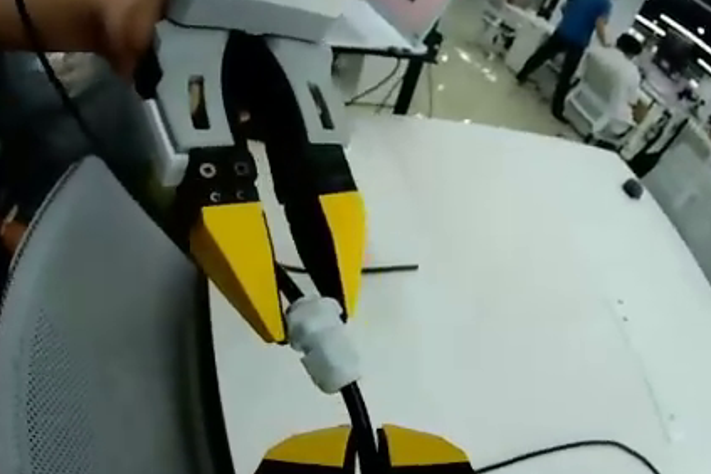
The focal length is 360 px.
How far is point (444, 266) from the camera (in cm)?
44.8
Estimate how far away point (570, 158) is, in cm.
77.1
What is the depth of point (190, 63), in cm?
11.3
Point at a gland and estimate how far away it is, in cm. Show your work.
Location: (316, 328)
Opposite edges: (304, 298), (339, 391)
Size in the image = √((339 − 304)² + (391 − 298)²) = 99 px
True size ≈ 3.4 cm
Depth = focal length × true size ÷ size in the image = 360 × 3.4 ÷ 99 = 12.4 cm
